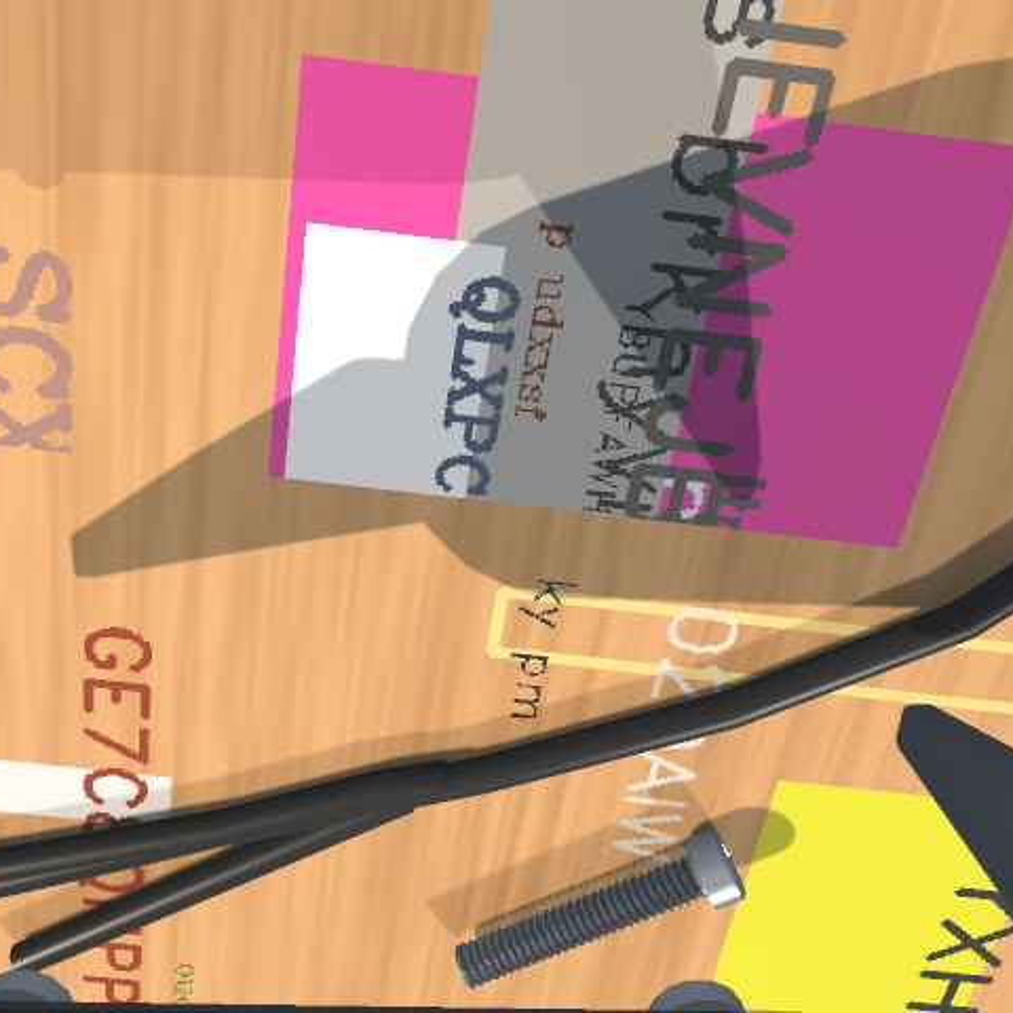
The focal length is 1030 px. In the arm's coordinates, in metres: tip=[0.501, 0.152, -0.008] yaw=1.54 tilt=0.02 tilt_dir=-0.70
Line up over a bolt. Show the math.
Bolt: at (606, 910)
Where the gripper would land: (371, 613)
Offset right in the picture ~ 0.032 m
Offset up in the picture ~ -0.040 m
Picture right, in the arm's axes = (cos(yaw), sin(yaw)) = (cos(1.54), sin(1.54)) = (0.031, 1.000)
Picture up, in the arm's axes = (-sin(yaw), cos(yaw)) = (-1.000, 0.031)
Move = offset right * picture right + offset up * picture up = 0.032 * (0.031, 1.000) + (-0.040) * (-1.000, 0.031) = (0.041, 0.031) m
Target = tip + move = (0.501, 0.152) + (0.041, 0.031) = (0.542, 0.183) m
Distance to move = sqrt(0.041**2 + 0.031**2) = 0.051 m
Lined up before moving (within 0.02 m)? 0.051 >= 0.02, so no
